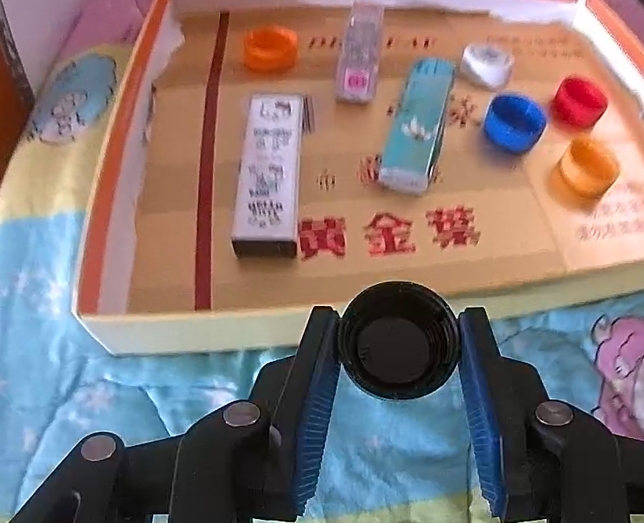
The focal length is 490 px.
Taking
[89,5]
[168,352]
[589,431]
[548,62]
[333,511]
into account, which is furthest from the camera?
[89,5]

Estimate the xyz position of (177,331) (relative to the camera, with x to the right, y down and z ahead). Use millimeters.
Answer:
(-46, 23, 149)

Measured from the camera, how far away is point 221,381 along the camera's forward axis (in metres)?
0.165

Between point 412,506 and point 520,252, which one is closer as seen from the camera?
point 412,506

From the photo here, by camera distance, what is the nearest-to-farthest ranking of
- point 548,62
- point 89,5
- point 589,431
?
1. point 589,431
2. point 548,62
3. point 89,5

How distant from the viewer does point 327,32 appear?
27.1 cm

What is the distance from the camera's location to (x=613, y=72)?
0.263 metres

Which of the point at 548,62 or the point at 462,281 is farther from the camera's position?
the point at 548,62

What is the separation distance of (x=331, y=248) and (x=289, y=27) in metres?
0.161

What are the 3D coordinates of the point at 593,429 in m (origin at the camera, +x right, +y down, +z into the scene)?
(0.045, 0.031, 0.072)

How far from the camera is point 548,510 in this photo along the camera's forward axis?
6.7 cm

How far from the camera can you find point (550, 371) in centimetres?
16.8

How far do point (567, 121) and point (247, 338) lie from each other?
0.204m

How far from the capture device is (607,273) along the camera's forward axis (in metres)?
0.157

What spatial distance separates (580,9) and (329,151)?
0.238m

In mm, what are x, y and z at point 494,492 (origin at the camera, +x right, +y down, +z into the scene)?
(28, 41, 73)

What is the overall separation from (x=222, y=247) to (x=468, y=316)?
0.360 ft

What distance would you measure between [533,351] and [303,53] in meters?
0.200

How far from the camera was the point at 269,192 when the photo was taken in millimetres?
190

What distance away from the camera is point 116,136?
7.37 inches

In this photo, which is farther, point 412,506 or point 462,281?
point 462,281

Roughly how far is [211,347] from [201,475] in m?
0.094

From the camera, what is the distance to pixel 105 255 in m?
0.168
